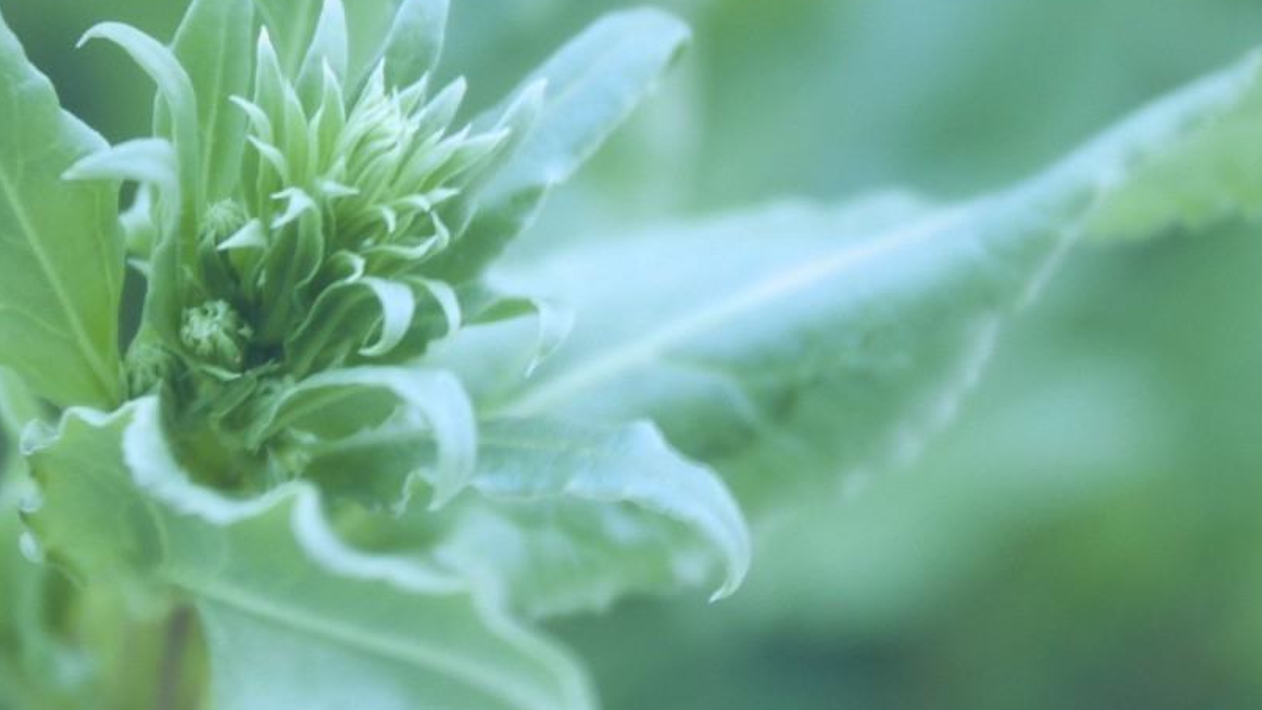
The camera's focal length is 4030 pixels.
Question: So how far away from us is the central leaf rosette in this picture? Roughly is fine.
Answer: About 217 mm from the camera.

